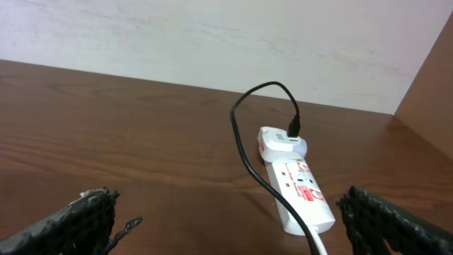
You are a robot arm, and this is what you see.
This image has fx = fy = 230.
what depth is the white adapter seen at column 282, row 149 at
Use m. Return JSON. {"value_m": 0.342}
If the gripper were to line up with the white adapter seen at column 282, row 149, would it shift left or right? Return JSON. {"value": "right"}
